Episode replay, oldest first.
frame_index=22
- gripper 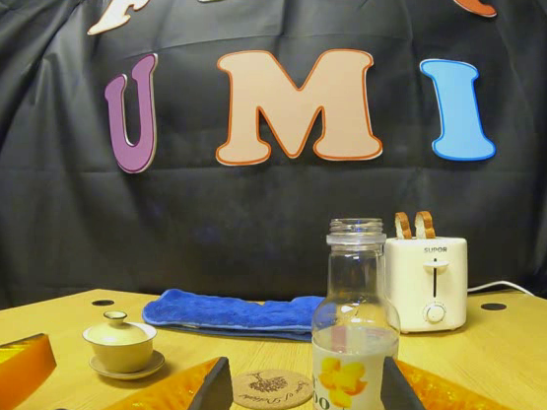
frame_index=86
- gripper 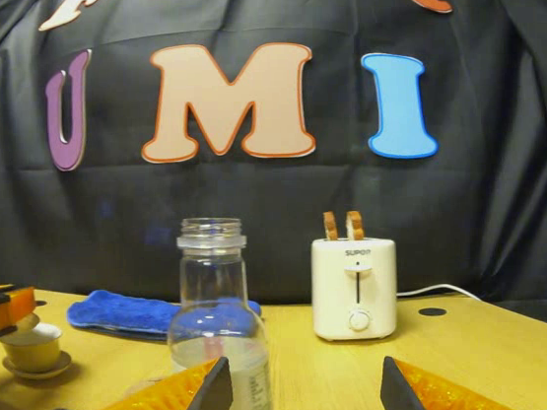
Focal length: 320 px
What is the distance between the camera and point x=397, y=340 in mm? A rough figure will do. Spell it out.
Four hundred nine millimetres.
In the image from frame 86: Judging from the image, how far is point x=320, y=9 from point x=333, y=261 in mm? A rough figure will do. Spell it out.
Seven hundred twenty-eight millimetres.
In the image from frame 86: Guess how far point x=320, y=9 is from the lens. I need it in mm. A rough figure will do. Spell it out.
Six hundred seventy-eight millimetres.
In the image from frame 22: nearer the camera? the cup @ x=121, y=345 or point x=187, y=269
The cup @ x=121, y=345.
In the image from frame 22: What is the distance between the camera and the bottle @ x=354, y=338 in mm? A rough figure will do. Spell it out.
One hundred seventy-seven millimetres.
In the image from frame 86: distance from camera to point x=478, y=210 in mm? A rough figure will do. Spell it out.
Six hundred nineteen millimetres.
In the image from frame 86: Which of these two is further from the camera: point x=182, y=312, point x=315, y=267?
Point x=315, y=267.
